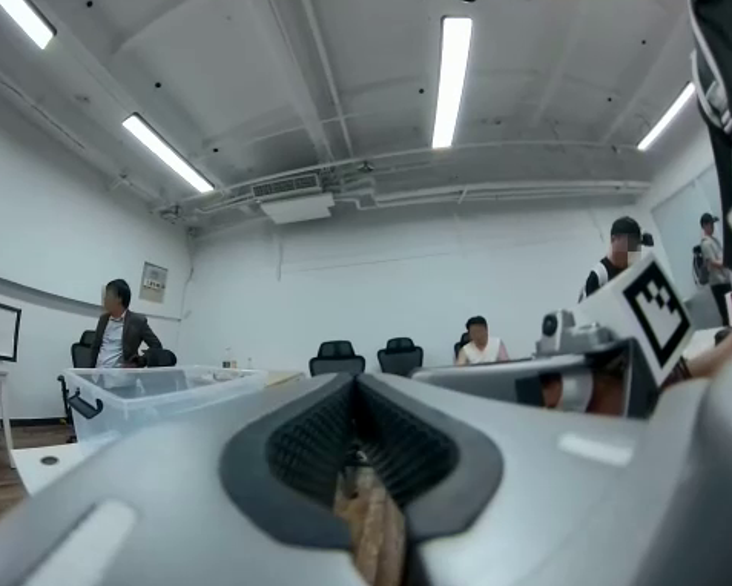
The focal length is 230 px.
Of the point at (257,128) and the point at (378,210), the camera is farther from the point at (378,210).
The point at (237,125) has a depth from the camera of 1.9 metres.
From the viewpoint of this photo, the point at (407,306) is 3.0 metres away.
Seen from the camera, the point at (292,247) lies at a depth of 3.2 metres.
